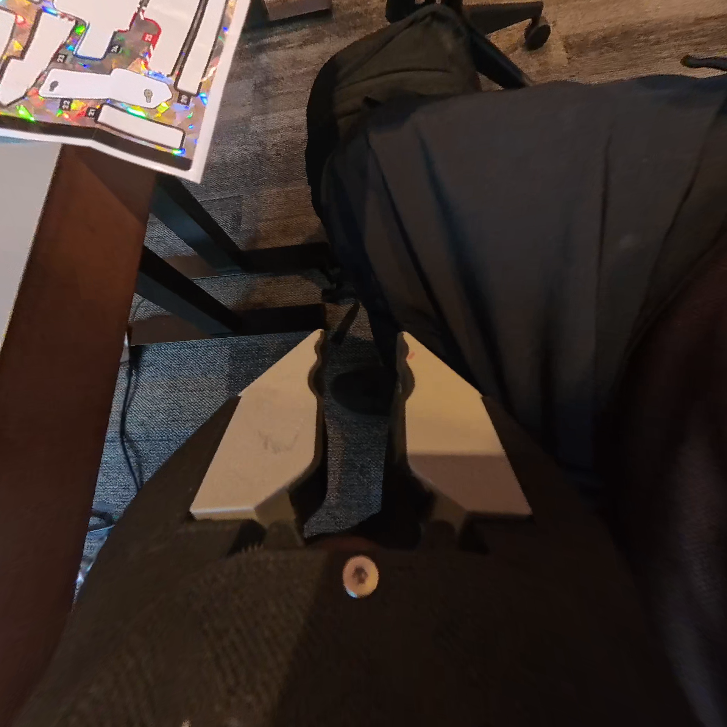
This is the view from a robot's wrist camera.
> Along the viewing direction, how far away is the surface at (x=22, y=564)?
Approximately 0.076 m.
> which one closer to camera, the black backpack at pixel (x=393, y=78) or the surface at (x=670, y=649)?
The surface at (x=670, y=649).
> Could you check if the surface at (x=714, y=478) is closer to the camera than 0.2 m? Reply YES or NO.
YES.
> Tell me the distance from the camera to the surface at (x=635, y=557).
Approximately 0.106 m.
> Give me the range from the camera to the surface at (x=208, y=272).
Approximately 0.888 m.
